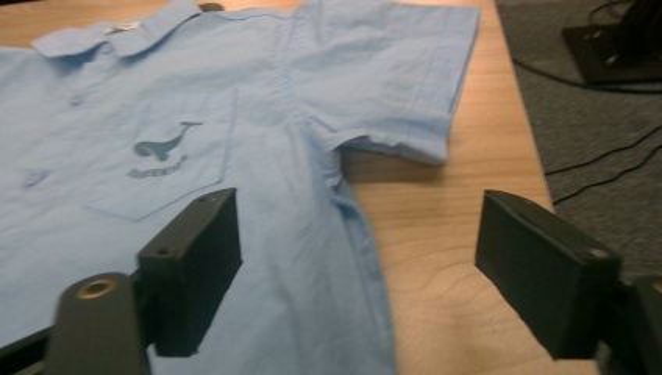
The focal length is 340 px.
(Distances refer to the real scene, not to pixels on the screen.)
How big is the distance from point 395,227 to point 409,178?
0.028 meters

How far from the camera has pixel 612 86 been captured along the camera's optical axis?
99.0 centimetres

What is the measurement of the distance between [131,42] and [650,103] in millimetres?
1244

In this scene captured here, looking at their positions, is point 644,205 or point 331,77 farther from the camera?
point 644,205

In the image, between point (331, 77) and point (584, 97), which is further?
point (584, 97)

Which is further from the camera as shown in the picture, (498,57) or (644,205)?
(644,205)

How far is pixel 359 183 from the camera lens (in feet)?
0.573

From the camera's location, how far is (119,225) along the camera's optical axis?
7.38 inches

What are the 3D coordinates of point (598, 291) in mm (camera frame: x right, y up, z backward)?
(52, -20, -64)

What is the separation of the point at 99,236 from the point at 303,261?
11.9cm

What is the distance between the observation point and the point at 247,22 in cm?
28.6

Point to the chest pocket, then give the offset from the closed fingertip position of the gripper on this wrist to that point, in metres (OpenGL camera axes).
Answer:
[167,160], offset (-0.110, 0.026, -0.099)

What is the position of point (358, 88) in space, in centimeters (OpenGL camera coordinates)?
(1.8, 6.4, -21.5)

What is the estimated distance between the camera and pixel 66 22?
1.189 ft

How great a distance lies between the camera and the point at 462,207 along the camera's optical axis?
6.19 inches

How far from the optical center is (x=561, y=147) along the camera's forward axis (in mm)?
909

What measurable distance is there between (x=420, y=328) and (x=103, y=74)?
0.312 m

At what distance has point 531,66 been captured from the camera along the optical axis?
3.587ft
